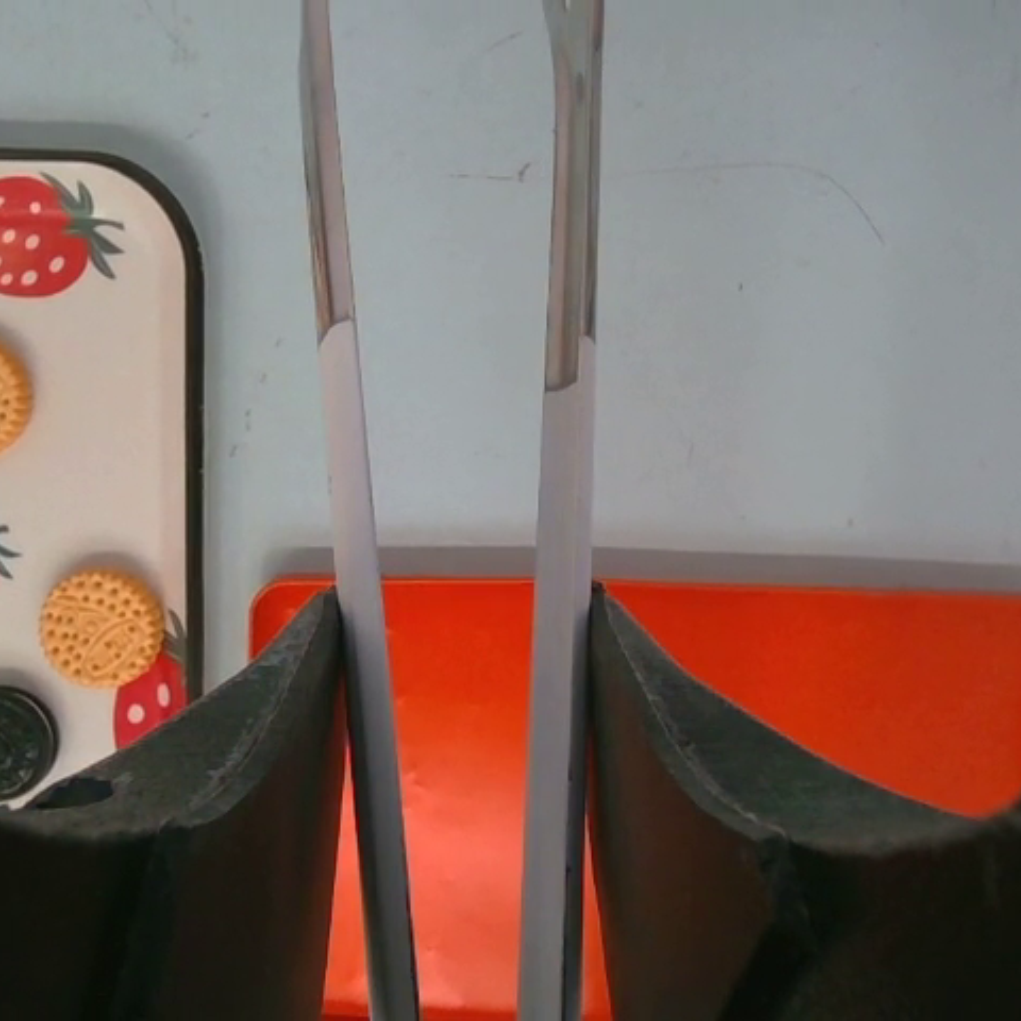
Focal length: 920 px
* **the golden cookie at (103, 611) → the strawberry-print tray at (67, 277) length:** 132 millimeters.
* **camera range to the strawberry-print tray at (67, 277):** 357 millimeters.
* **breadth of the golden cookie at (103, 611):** 51 millimeters.
